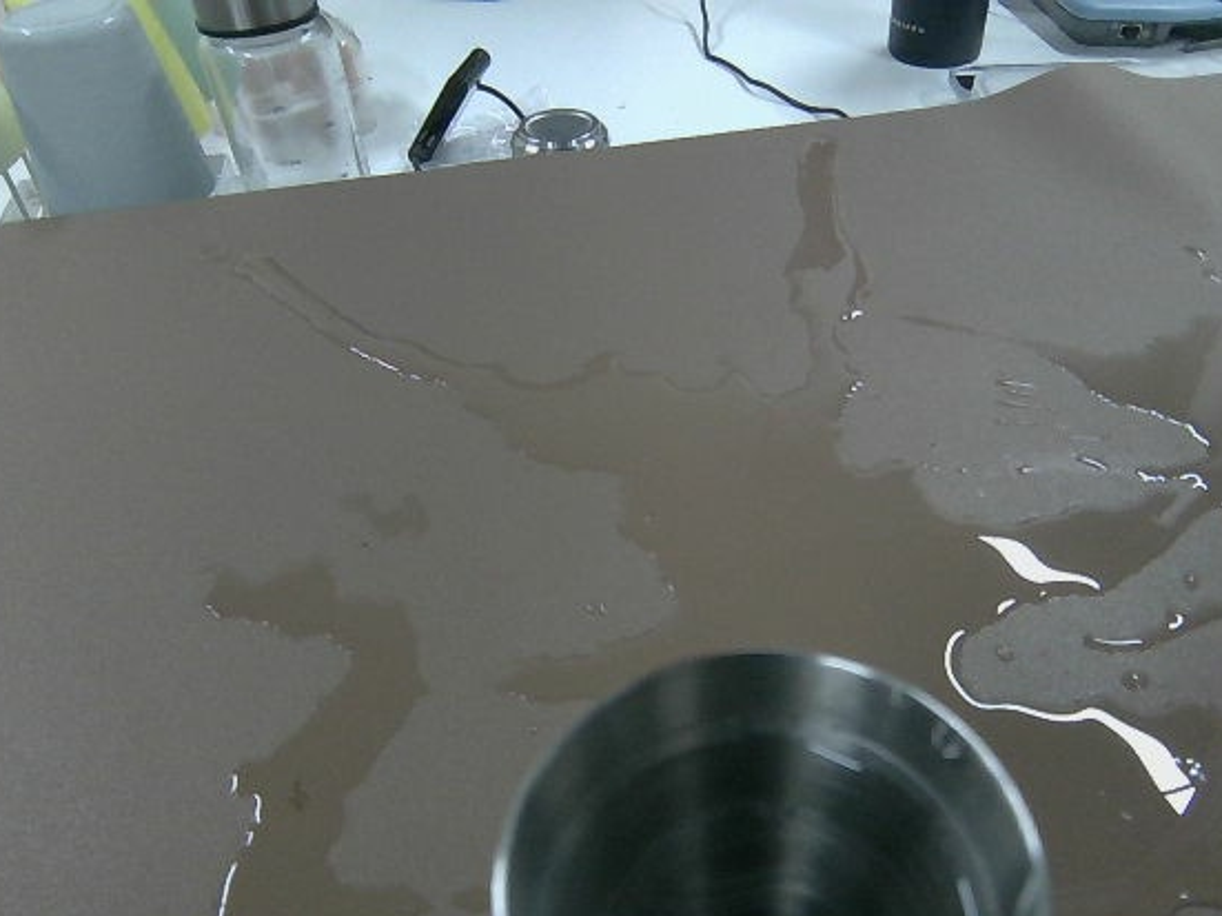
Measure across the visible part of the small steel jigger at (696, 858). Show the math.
Real size ≈ 4.8 cm
Endpoints: (495, 858), (1045, 858)
Apparent size = 1045 - 495 = 550 px
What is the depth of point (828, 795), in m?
0.110
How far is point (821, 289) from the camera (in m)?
0.368
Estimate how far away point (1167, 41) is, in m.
0.790
